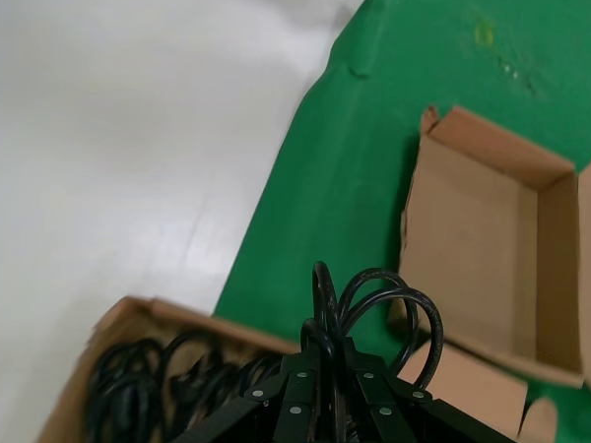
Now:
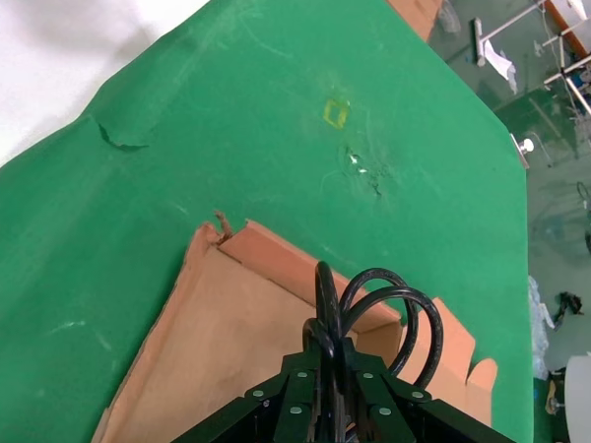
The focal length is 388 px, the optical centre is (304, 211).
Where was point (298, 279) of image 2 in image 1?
[490, 147]
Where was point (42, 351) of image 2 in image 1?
[352, 195]
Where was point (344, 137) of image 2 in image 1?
[495, 51]
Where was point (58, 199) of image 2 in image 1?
[339, 110]
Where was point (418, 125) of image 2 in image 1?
[557, 30]
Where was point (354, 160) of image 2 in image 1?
[507, 68]
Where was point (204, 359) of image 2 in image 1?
[438, 203]
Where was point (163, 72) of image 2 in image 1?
[370, 26]
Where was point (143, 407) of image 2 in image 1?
[411, 227]
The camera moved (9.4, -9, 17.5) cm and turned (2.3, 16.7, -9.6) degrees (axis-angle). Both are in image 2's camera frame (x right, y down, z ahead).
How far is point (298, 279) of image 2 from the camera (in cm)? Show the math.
Match in image 1: (490, 147)
Lens distortion: small
Without the rotation = (490, 147) rotated by (-2.3, -16.7, 9.6) degrees = (371, 188)
Disparity in y = 188 − 279 = -91 px
Pixels from centre = 188 − 211 = -23 px
Depth = (focal length × move down − pixels from centre × move ahead) / disparity = (388 × (-9) − (-23) × 17.5) / (-91) = (-3492 − (-402.5)) / (-91) = -3089.5 / (-91) = 34.0 cm
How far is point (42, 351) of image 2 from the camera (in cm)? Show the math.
Match in image 1: (352, 195)
Lens distortion: small
Without the rotation = (352, 195) rotated by (-2.3, -16.7, 9.6) degrees = (239, 209)
Disparity in x = 239 − 42 = 197 px
Pixels from centre = 239 − 304 = -65 px
Depth = (focal length × move right − pixels from centre × move ahead) / disparity = (388 × 9.4 − (-65) × 17.5) / 197 = (3647.2 − (-1137.5)) / 197 = 4784.7 / 197 = 24.3 cm
